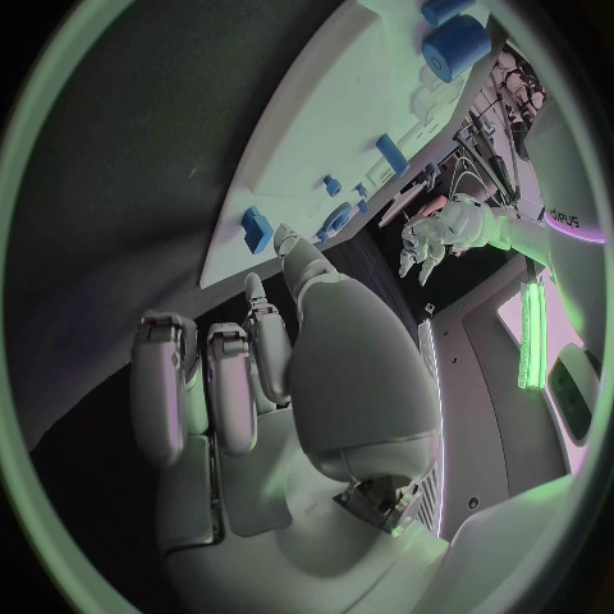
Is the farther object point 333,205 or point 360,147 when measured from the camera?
point 333,205

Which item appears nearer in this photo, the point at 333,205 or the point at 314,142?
the point at 314,142

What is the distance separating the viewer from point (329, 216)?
290mm

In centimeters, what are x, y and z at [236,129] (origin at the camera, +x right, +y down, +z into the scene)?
(-3.5, -7.6, 7.0)

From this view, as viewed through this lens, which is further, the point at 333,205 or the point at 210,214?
the point at 333,205

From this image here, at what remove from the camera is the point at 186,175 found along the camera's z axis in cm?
7.0

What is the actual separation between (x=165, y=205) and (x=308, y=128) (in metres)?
0.088

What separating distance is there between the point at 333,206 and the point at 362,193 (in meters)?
0.054

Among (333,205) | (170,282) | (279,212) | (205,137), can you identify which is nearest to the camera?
(205,137)

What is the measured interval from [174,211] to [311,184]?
11.2 cm

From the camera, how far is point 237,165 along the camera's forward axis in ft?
0.300

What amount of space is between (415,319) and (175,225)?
3.291 m

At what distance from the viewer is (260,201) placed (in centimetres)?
13.1

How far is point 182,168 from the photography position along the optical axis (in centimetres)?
6.5

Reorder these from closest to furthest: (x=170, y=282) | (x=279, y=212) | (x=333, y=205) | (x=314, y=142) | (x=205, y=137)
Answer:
(x=205, y=137) → (x=314, y=142) → (x=170, y=282) → (x=279, y=212) → (x=333, y=205)

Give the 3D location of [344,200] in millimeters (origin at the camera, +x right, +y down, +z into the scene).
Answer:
(74, -149, 273)

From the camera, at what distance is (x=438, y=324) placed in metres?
2.292

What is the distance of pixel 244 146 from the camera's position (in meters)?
0.083

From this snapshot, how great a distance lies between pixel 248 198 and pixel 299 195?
48 mm

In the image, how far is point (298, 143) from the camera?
8.5 cm

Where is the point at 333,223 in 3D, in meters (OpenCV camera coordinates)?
(0.057, -0.123, 0.300)

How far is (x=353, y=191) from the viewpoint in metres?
0.264

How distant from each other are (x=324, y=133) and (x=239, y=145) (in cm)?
5.2
